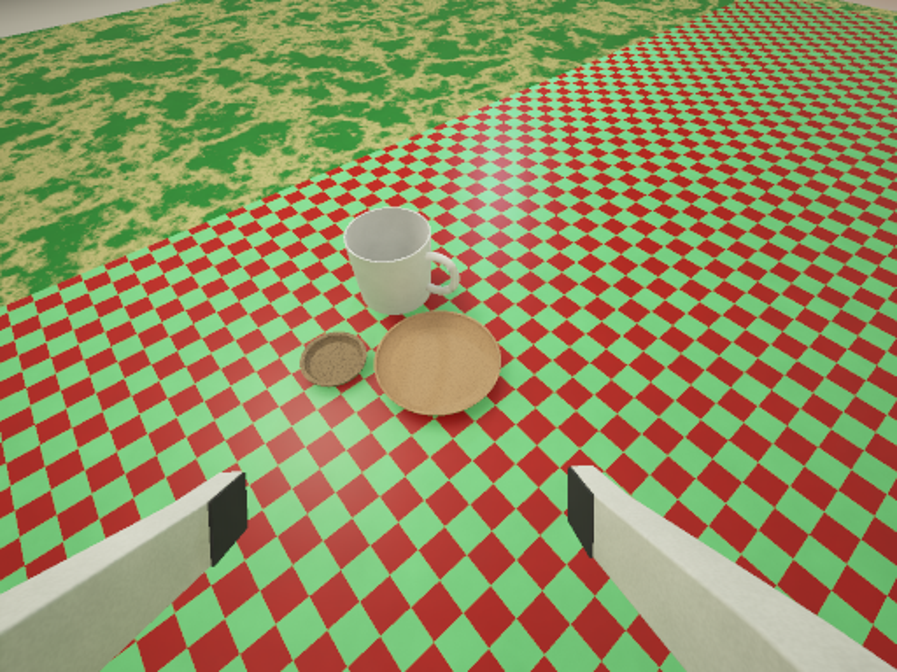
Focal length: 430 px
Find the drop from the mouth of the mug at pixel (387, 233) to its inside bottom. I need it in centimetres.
8.1cm
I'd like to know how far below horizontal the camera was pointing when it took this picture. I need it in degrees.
52 degrees
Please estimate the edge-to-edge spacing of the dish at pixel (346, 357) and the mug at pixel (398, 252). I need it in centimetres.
4.7cm
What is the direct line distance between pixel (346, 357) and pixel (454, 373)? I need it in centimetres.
12.1cm
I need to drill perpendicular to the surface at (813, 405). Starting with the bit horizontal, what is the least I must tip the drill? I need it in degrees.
90 degrees
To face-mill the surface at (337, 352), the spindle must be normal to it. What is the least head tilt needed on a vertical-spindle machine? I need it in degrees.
1 degree
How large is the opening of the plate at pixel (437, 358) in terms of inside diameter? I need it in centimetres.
12.9cm
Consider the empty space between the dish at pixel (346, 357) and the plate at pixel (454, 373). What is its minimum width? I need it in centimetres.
1.0cm
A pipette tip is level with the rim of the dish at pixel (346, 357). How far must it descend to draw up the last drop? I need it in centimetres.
0.8cm
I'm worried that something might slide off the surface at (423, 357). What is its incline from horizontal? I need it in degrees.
0 degrees
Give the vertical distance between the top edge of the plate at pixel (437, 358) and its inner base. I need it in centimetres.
1.1cm
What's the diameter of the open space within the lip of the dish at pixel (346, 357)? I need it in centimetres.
6.2cm
